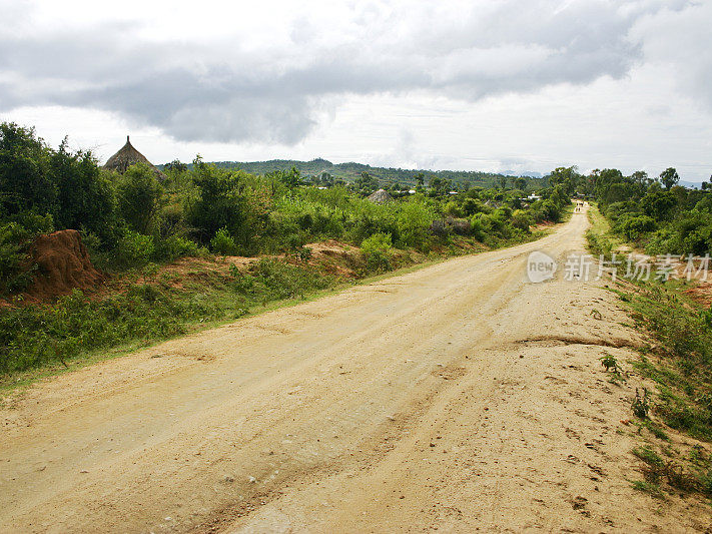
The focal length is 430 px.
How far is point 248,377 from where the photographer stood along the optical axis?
6.34 metres

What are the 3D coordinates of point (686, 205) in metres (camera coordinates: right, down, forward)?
(35.44, -6.56, 46.42)

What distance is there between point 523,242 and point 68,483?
33629 mm

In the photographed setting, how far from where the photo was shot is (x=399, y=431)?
5049 mm

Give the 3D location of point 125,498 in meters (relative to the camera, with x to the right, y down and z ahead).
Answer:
(-2.01, 2.02, 3.69)

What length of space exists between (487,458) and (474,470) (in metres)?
0.27

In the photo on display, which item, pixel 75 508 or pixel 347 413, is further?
pixel 347 413

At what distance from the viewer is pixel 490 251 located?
85.9 ft

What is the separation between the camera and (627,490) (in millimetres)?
4141

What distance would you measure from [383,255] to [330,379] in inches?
521

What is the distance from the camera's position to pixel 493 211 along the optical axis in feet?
139

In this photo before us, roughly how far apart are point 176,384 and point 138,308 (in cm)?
436

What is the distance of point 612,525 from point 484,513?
41.8 inches

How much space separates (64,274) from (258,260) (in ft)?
21.2

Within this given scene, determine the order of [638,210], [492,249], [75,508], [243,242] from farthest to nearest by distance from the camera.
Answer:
[638,210], [492,249], [243,242], [75,508]

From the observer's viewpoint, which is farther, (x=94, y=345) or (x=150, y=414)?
(x=94, y=345)

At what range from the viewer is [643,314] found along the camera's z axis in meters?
11.2

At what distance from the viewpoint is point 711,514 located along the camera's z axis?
4.00 metres

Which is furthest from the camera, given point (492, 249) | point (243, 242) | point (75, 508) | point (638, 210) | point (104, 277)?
point (638, 210)

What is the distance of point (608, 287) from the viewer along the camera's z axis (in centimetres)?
1399

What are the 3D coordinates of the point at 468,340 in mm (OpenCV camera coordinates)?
(2164, 1412, 8282)

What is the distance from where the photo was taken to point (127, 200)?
14.0 meters

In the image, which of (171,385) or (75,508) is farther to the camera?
(171,385)
